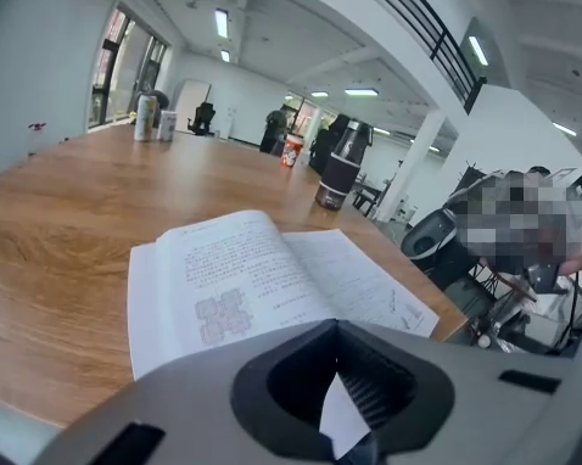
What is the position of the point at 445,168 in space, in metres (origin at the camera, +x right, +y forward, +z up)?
(2.991, 2.704, 1.297)

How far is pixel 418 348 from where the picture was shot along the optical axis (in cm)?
5.9

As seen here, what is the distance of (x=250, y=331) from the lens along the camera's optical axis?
15.6 centimetres

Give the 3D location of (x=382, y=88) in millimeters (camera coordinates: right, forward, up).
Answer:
(1792, 2925, 3099)

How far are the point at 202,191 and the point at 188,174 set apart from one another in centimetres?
9.5

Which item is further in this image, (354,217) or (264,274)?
(354,217)

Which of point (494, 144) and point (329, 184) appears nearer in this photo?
point (329, 184)

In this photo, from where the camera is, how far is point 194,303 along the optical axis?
0.547ft

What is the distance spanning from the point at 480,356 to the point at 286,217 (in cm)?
37.0

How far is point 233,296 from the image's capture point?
18.1cm

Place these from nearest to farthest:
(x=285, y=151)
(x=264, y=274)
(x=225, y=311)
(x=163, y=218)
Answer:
1. (x=225, y=311)
2. (x=264, y=274)
3. (x=163, y=218)
4. (x=285, y=151)

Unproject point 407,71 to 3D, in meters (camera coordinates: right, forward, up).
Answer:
(1.525, 1.737, 2.347)

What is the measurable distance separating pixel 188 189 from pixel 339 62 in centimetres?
418.2

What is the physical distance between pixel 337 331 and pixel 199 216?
281 millimetres

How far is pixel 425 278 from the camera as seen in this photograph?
0.344m

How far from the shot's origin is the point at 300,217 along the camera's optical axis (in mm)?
411

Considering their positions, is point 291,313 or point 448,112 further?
point 448,112

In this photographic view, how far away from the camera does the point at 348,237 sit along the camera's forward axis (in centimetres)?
39.7

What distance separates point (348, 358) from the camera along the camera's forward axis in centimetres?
8.7

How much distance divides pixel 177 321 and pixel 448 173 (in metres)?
4.151

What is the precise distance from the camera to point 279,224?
0.353 metres

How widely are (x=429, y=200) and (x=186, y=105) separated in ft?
23.711

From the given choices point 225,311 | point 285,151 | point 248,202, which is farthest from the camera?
point 285,151
